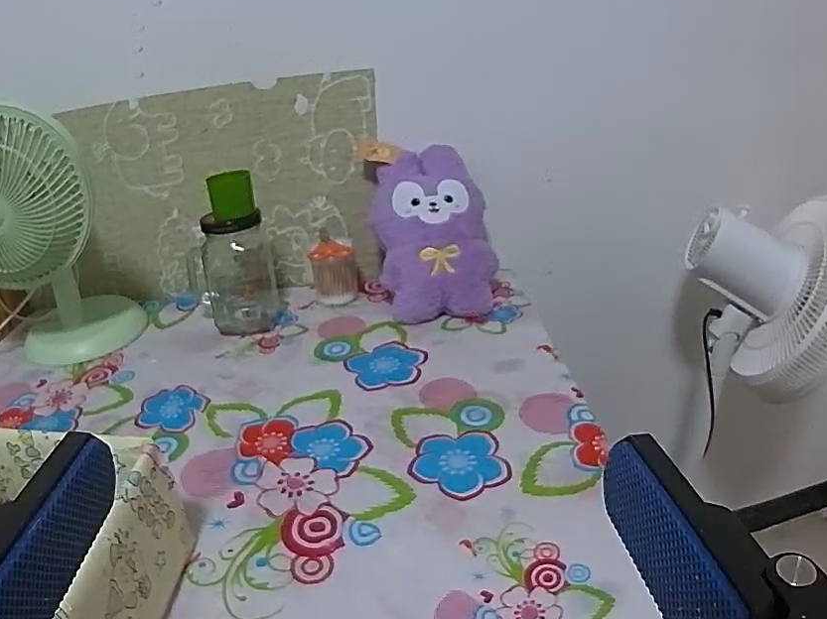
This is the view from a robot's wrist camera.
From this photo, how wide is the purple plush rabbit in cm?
about 12.4 centimetres
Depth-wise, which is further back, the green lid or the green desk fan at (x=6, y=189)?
the green lid
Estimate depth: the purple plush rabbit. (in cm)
about 69.0 centimetres
